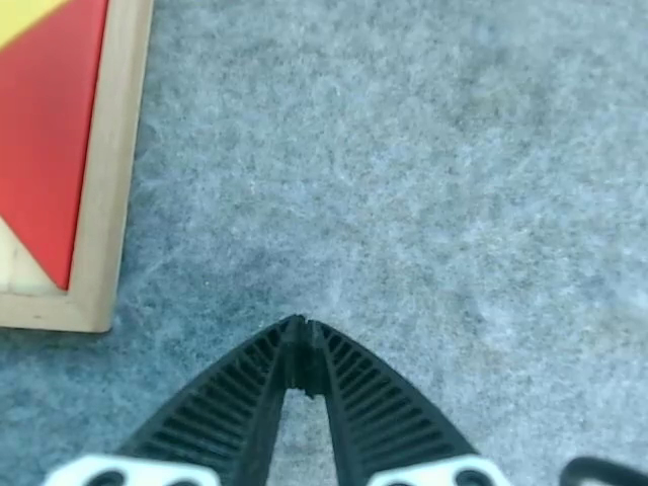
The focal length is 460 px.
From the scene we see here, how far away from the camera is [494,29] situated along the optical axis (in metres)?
0.151

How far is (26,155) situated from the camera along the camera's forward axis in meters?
0.131

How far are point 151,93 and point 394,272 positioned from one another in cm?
9.5

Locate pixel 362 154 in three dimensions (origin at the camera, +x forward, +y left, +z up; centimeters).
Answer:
(14.5, -0.8, 2.8)

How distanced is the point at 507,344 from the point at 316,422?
0.062 metres

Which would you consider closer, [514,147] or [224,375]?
[224,375]

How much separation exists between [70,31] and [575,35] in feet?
0.525

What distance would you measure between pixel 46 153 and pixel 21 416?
76mm

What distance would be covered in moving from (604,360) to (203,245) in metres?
0.127

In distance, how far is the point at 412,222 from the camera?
14.3 centimetres

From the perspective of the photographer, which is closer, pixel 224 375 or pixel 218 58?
pixel 224 375

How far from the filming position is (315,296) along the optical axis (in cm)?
13.9

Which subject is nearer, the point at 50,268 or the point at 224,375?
the point at 224,375

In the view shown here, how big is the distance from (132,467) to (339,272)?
79 mm

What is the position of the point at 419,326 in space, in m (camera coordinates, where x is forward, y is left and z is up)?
(0.139, -0.025, -0.025)

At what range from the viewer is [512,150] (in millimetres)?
146

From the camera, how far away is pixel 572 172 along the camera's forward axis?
0.146 m

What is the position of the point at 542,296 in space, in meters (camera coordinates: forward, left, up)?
(0.141, -0.063, -0.016)

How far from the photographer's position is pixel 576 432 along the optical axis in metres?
0.136

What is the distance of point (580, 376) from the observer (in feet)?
0.453

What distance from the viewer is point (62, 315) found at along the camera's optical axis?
12.7 centimetres
